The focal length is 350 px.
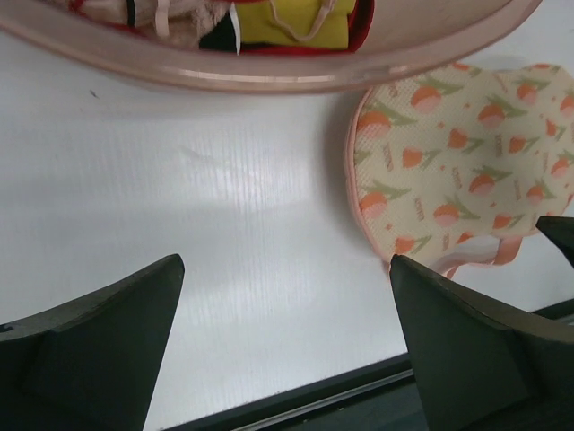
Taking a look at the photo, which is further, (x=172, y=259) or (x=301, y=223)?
(x=301, y=223)

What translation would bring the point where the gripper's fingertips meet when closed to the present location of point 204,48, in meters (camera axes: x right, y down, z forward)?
(-0.046, -0.114, 0.046)

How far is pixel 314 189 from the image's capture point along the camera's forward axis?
1.038 ft

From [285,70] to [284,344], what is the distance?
0.259 metres

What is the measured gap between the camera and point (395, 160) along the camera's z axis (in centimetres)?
29.4

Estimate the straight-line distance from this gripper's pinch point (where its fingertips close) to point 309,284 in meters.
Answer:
0.184

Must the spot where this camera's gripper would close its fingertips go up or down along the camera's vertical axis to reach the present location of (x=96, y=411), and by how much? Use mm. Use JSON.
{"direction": "down", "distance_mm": 29}

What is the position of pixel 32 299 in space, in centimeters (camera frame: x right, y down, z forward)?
(-18.2, 5.5, 24.7)

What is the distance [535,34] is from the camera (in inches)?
15.46

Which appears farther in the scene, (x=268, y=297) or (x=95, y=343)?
(x=268, y=297)

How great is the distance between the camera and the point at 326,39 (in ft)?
0.775

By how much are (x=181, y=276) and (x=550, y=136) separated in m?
0.391

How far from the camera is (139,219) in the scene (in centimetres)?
26.6

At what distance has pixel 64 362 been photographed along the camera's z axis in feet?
0.235

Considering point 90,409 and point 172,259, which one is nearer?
point 90,409

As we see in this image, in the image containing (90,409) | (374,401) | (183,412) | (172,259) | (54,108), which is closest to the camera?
(90,409)

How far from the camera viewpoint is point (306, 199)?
1.033 feet

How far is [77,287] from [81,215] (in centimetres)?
5.4

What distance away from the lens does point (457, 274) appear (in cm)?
39.6

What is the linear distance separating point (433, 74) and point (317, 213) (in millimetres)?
152

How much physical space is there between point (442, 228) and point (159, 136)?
0.846 ft

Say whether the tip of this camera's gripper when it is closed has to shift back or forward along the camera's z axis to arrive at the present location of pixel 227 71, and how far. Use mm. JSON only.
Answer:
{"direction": "back", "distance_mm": 26}

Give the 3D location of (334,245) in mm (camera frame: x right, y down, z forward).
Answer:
(42, 23, 332)

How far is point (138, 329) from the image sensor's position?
0.348ft

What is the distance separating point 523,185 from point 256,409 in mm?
342

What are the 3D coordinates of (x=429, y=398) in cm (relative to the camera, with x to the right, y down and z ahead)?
(4.4, 5.5, 10.9)

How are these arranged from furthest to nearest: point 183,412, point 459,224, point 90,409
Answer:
point 459,224
point 183,412
point 90,409
